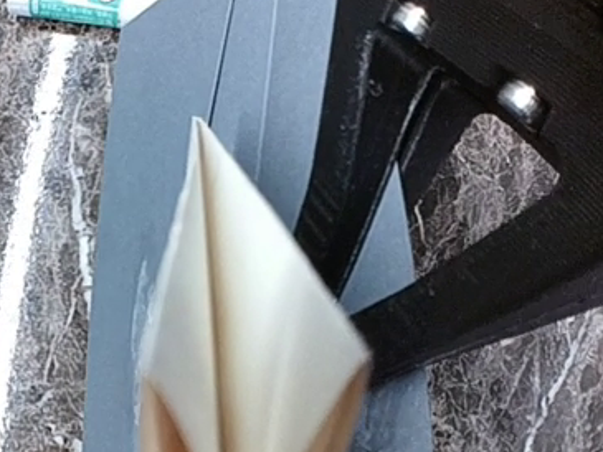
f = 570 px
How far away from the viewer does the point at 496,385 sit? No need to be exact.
11 inches.
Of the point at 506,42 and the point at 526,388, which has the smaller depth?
The point at 506,42.
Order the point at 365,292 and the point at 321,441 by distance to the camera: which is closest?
The point at 321,441.
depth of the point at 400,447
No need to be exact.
3 inches.
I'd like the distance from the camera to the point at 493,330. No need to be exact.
3 inches.
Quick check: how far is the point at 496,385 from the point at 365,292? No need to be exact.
9 inches.
